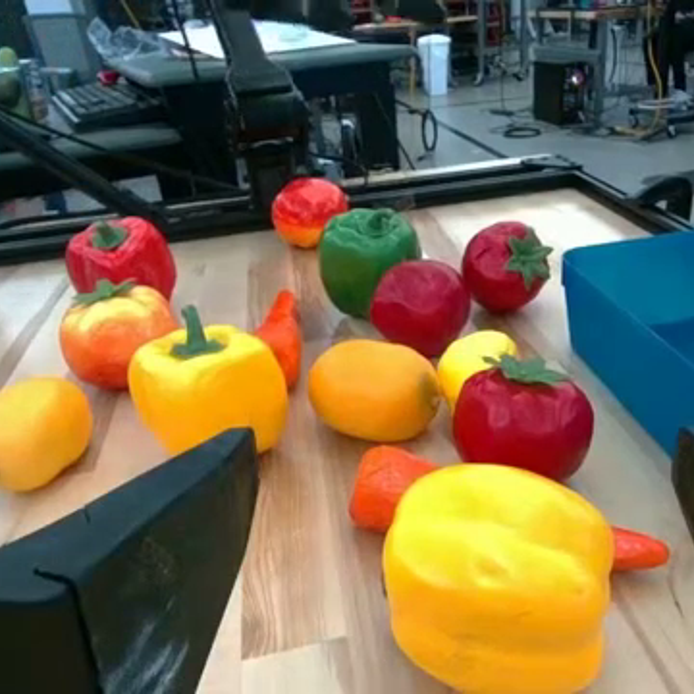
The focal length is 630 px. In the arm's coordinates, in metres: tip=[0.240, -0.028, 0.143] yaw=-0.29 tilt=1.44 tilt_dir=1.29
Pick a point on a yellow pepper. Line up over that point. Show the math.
Yellow pepper: pixel (498, 575)
Going straight down, the gripper lands: below the picture
Gap right in the picture ≈ 0.011 m
Gap up in the picture ≈ 0.054 m
Picture right, in the arm's axes = (cos(yaw), sin(yaw)) = (cos(-0.29), sin(-0.29)) = (0.958, -0.286)
Picture up, in the arm's axes = (-sin(yaw), cos(yaw)) = (0.286, 0.958)
Move = gap right · picture right + gap up · picture up = 0.011 · (0.958, -0.286) + 0.054 · (0.286, 0.958) = (0.026, 0.049) m
New position = tip + move = (0.240, -0.028) + (0.026, 0.049) = (0.266, 0.021) m
Length of the move = √(0.026² + 0.049²) = 0.055 m
Lined up before the move (within 0.02 m)? 0.055 ≥ 0.02, so no
